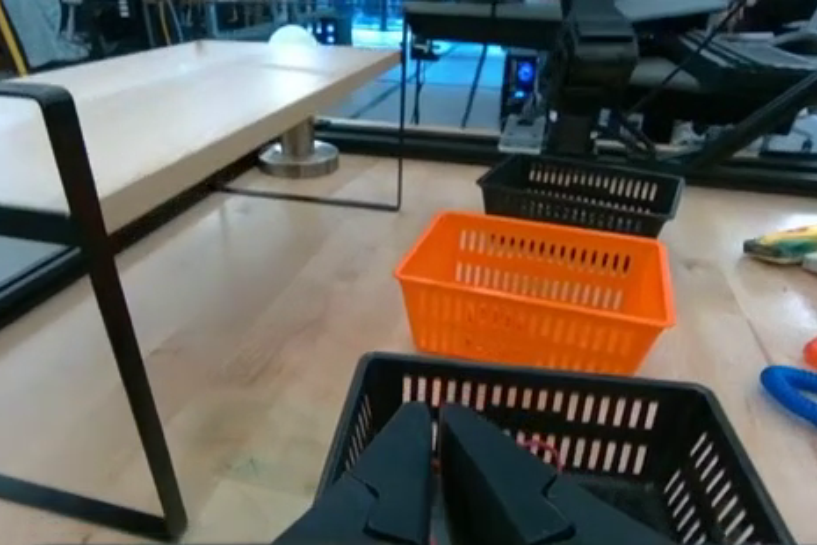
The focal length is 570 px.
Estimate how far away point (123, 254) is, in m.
0.49
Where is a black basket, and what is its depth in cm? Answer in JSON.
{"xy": [598, 208], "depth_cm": 44.1}
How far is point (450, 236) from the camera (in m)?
0.41
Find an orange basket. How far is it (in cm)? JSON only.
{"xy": [492, 299], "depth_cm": 31.4}
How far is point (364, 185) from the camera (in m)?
0.63
